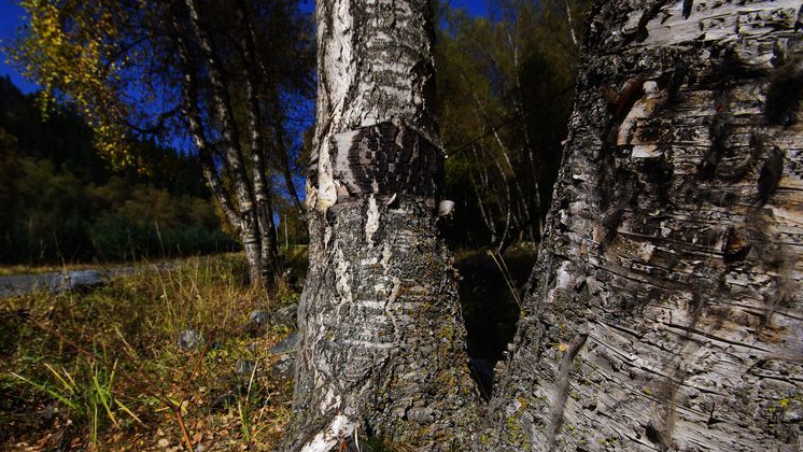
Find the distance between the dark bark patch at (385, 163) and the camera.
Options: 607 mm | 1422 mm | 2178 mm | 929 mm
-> 929 mm
